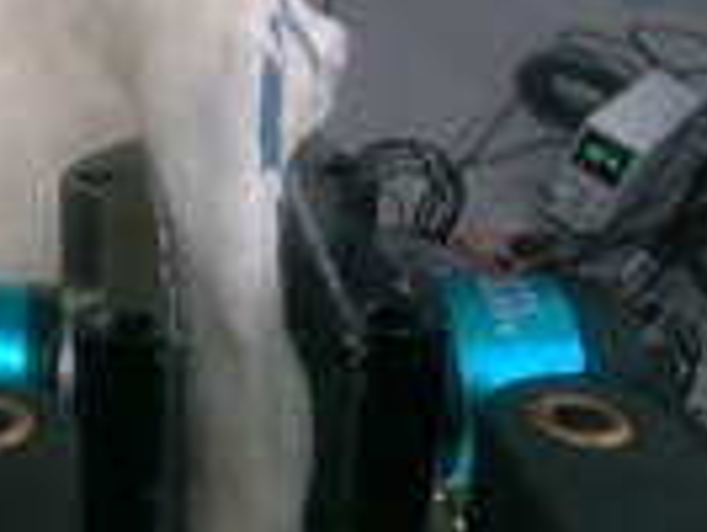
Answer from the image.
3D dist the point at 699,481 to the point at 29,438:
4 cm.
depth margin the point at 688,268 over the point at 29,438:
154 cm.
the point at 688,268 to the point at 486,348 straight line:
157 cm.
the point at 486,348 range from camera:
9 cm.
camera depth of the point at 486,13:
206 cm.
